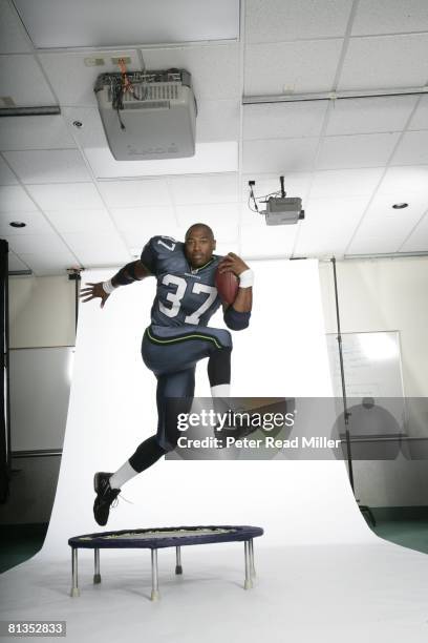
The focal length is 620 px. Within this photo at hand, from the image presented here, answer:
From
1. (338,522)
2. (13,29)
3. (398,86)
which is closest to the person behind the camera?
(13,29)

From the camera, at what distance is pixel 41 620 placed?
2938mm

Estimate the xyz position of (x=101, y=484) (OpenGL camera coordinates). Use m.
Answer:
(-0.85, -1.23, -4.66)

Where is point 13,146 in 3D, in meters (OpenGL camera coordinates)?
(-1.41, 1.23, -4.34)

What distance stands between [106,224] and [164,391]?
6.43ft

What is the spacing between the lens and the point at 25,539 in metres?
6.07

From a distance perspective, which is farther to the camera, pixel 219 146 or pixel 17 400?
pixel 17 400

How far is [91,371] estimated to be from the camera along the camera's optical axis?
5.83m

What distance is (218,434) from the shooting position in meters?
4.66

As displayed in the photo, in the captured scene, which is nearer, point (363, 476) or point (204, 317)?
point (204, 317)

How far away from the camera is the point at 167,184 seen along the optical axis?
4984 mm

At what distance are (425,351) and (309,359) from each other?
1599mm

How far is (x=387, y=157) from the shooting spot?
4707mm

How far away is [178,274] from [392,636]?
255cm

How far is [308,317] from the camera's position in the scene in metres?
5.97

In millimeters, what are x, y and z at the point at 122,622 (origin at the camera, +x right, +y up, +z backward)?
(-421, -1379, -2836)

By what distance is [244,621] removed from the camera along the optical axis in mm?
2771

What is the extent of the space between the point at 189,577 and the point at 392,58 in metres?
3.38

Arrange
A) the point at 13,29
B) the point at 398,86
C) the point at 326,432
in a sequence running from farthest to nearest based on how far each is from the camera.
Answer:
the point at 326,432, the point at 398,86, the point at 13,29

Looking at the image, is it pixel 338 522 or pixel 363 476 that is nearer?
pixel 338 522

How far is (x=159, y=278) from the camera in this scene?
4.32 metres

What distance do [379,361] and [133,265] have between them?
331 centimetres

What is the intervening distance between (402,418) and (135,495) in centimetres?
298
